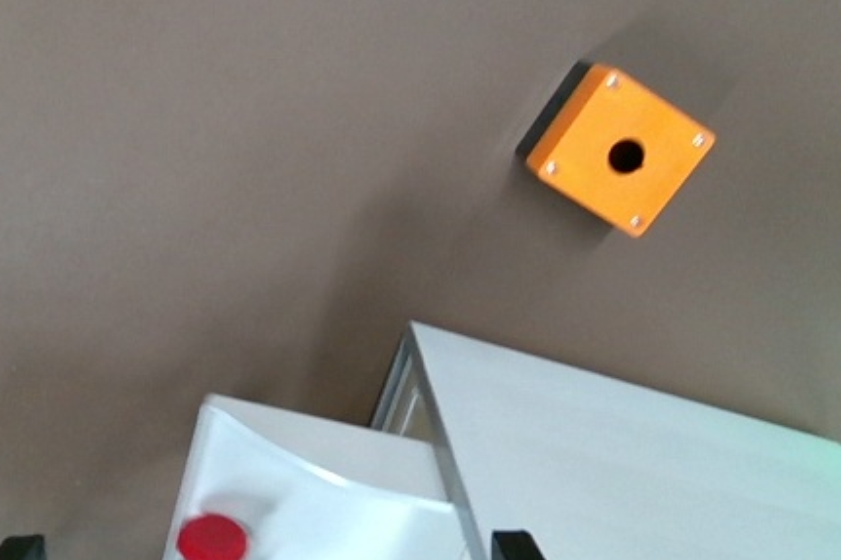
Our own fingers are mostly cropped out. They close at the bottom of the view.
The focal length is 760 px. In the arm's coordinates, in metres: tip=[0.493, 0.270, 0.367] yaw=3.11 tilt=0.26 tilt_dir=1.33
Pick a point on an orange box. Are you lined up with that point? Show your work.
Orange box: at (619, 151)
Where the gripper would land: (327, 163)
Gap right in the picture ≈ 0.175 m
Gap up in the picture ≈ 0.021 m
Picture right, in the arm's axes = (cos(yaw), sin(yaw)) = (cos(3.11), sin(3.11)) = (-1.000, 0.032)
Picture up, in the arm's axes = (-sin(yaw), cos(yaw)) = (-0.032, -1.000)
Move = gap right * picture right + gap up * picture up = 0.175 * (-1.000, 0.032) + 0.021 * (-0.032, -1.000) = (-0.176, -0.015) m
New position = tip + move = (0.493, 0.270) + (-0.176, -0.015) = (0.317, 0.255) m
Distance to move = sqrt((-0.176)^2 + (-0.015)^2) = 0.177 m
Lined up (within 0.02 m)? 0.177 >= 0.02, so no
